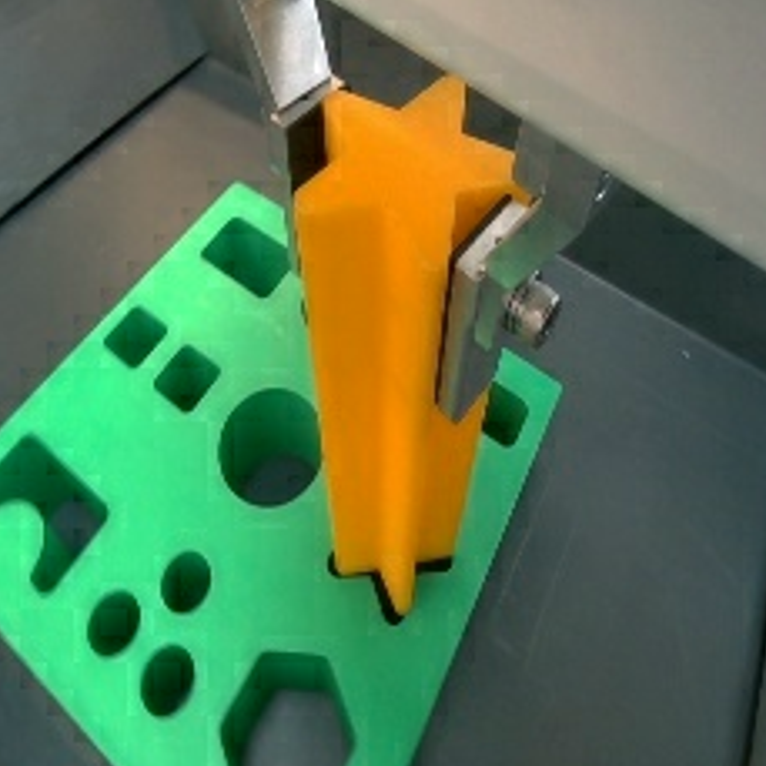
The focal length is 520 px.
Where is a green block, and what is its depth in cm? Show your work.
Pixel: (125, 533)
Opposite edges: (32, 401), (448, 663)
Apparent size = √((448 - 32)² + (663 - 401)²) = 492 px
Real size ≈ 22.7 cm
Depth = focal length · real size / apparent size = 520 · 22.7 / 492 = 24.0 cm
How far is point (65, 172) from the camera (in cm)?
42.6
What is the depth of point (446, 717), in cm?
25.5
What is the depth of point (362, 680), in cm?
21.3
